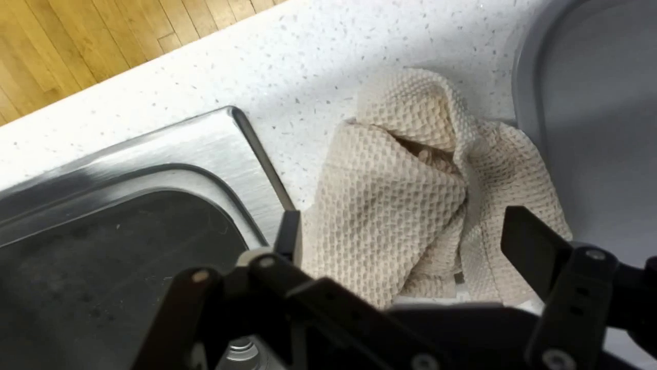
**Depth reading at the crumpled beige cloth at pixel (390,205) (millimetres)? Leave out the unit.**
200

**How far from the camera would you say the white counter at pixel (318,56) is (millimetres)? Leave out the unit.**
228

**Who's farther from the camera here, the point at (139,325) or the point at (8,199)?**
point at (139,325)

**What distance is there between the point at (139,325) and the white counter at pixel (318,56) (millimetres)? Leave out the unit.**
456

**Roughly how much farther back than the point at (197,340) is the point at (216,165) (millimetres)? Leave out the unit.**
173

